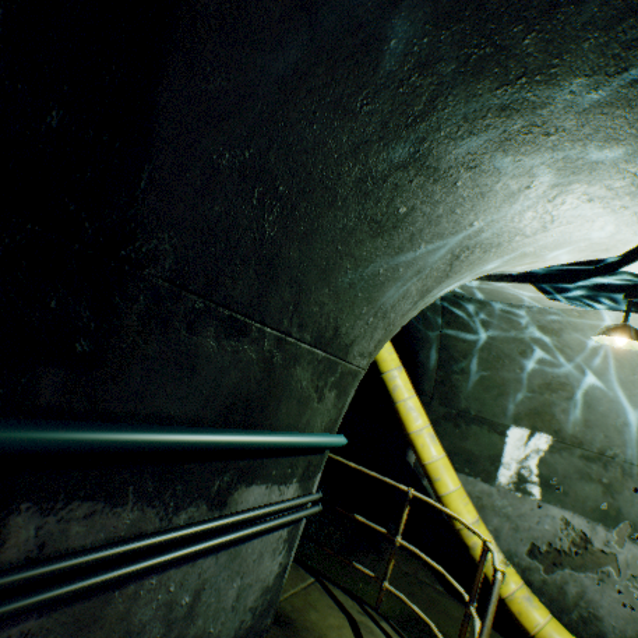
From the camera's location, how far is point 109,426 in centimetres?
154

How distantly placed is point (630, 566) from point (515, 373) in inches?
106

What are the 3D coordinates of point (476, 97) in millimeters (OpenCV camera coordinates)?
(667, -954, 1974)

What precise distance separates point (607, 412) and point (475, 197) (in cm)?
512

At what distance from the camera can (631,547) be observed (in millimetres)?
6061

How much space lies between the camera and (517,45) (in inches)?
70.4

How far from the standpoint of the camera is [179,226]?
5.18 feet

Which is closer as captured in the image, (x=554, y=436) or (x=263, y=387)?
(x=263, y=387)

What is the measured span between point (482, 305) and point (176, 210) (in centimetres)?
587

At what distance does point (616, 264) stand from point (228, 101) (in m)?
4.02

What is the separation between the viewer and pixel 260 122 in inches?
60.5

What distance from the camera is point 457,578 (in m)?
7.28

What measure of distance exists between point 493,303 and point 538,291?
4.09ft

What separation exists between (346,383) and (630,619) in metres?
5.29

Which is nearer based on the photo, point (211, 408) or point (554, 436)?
point (211, 408)

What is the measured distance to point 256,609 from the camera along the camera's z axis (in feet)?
10.7

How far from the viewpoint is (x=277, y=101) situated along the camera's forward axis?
4.98ft

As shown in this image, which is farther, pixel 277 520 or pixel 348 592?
pixel 348 592

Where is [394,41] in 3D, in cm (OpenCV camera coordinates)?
(25, -97, 157)

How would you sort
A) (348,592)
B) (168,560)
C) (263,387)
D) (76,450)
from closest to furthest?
1. (76,450)
2. (168,560)
3. (263,387)
4. (348,592)

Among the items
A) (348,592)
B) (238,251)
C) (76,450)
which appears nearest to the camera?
(76,450)

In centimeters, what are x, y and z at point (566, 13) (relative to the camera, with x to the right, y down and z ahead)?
(89, -112, 170)

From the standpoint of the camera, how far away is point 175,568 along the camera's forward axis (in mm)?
2292
